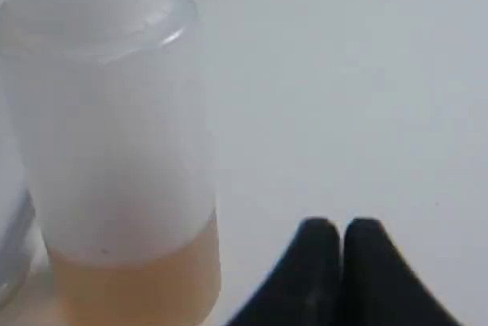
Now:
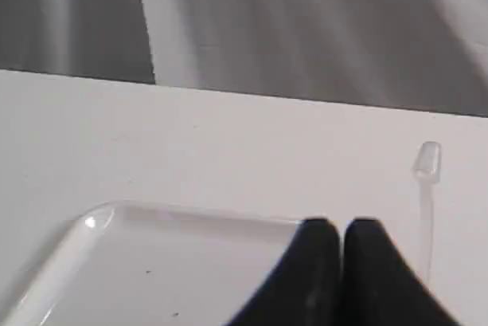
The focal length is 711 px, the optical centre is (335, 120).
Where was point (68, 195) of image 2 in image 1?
out of view
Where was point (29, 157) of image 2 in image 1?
out of view
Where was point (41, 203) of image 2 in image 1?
out of view
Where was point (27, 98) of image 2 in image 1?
out of view
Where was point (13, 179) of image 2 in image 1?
out of view
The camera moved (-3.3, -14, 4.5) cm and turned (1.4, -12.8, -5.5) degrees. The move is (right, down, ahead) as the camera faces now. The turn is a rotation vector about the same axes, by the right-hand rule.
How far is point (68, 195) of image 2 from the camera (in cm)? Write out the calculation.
Match in image 1: out of view, so can't triangulate
Depth by eye ≈ 54.2 cm
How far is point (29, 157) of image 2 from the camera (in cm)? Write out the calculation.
Match in image 1: out of view, so can't triangulate
Depth by eye ≈ 58.0 cm
